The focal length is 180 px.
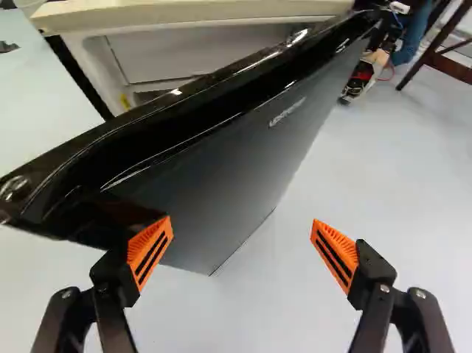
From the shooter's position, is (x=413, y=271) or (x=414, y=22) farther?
(x=414, y=22)

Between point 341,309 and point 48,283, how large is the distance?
1.226m

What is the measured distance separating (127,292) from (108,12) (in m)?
0.305

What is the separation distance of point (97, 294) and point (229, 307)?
2.488 feet

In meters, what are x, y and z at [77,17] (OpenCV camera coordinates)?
(-0.200, -0.200, 0.200)

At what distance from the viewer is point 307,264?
82.1cm

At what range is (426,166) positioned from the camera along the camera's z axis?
1158 millimetres

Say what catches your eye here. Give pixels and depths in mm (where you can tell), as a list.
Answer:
- floor (399, 183): 1075 mm
- fridge (229, 169)

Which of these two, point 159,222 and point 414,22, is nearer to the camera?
point 159,222

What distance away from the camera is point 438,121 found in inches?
55.33

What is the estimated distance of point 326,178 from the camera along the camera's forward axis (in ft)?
3.507

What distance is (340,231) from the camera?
0.899m

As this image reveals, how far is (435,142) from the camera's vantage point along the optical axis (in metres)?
1.279

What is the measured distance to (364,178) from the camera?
3.548ft

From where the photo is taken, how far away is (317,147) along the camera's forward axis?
1.191 m

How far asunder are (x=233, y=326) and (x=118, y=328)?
78.0 centimetres

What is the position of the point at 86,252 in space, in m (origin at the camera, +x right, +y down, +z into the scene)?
(-0.698, 0.308, 0.770)

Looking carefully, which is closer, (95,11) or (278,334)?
(95,11)
